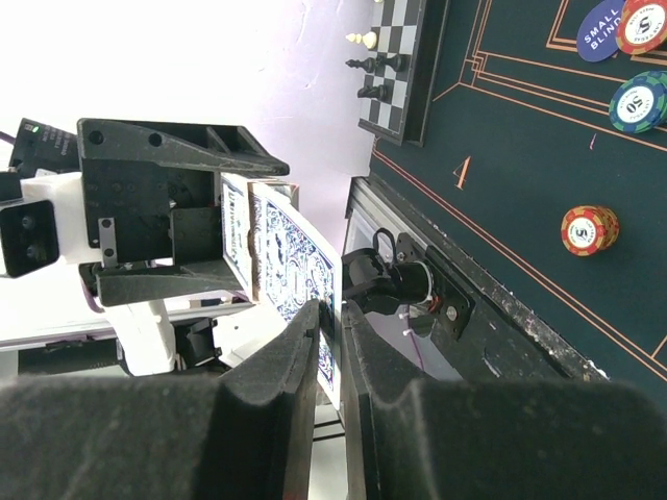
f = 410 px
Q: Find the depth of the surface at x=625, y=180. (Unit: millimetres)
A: 340 mm
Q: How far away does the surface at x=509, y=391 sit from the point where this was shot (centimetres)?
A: 3.4 cm
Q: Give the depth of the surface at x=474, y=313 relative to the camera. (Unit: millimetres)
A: 536 mm
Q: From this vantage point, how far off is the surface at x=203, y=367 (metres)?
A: 0.554 m
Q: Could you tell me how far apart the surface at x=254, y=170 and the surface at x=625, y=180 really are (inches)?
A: 12.3 in
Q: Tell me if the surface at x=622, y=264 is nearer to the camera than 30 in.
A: yes
